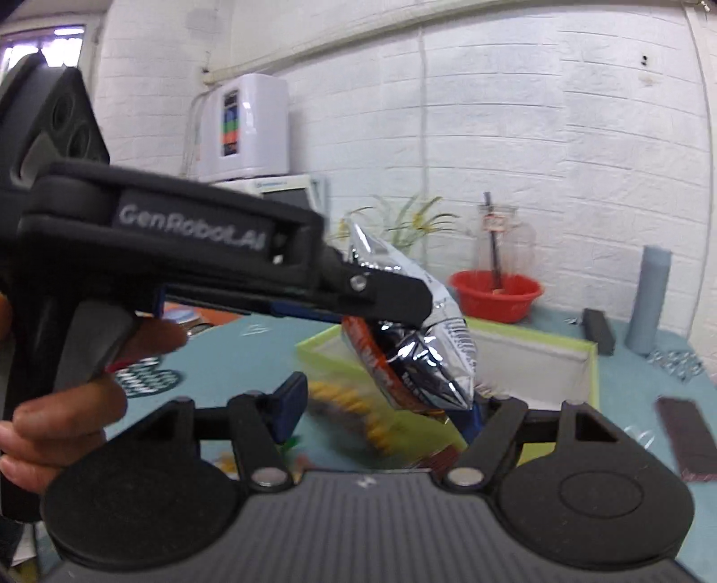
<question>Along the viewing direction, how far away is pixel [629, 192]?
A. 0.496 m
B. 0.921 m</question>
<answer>A</answer>
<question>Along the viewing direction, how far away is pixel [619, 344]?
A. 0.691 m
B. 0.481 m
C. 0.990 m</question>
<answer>B</answer>
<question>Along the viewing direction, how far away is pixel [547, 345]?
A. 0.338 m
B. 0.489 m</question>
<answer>A</answer>
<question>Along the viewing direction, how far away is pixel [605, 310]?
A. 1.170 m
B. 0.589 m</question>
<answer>B</answer>
